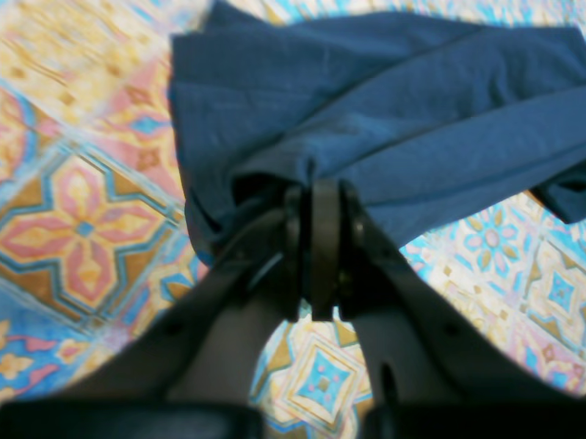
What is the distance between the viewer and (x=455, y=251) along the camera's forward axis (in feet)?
0.889

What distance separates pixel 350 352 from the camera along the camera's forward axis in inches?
9.00

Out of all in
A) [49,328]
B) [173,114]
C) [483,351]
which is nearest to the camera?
[483,351]

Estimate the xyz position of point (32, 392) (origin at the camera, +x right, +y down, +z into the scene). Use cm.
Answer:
(-13.5, 9.1, 18.2)

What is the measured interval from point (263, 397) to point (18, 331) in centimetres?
13.9

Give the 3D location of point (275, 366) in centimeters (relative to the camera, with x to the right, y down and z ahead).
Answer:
(-1.1, 9.5, 21.5)

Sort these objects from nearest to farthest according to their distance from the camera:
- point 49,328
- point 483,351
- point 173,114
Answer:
point 483,351, point 49,328, point 173,114

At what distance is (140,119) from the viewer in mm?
227

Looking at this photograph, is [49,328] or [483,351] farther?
[49,328]

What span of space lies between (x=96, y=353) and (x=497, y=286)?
29.8cm

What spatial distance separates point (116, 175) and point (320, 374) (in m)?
0.183

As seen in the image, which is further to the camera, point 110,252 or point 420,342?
point 110,252

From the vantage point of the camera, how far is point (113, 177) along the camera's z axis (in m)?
0.215

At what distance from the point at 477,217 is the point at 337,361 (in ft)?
0.581

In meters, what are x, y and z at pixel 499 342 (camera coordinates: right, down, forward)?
(0.172, 0.103, 0.261)

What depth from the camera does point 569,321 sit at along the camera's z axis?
0.283m

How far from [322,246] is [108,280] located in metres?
0.158

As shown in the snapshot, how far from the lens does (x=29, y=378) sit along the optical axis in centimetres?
18.3

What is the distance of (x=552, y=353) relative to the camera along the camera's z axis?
0.888 ft

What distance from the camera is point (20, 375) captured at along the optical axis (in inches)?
7.18

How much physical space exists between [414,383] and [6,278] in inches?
8.61

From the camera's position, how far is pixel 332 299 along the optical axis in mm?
102
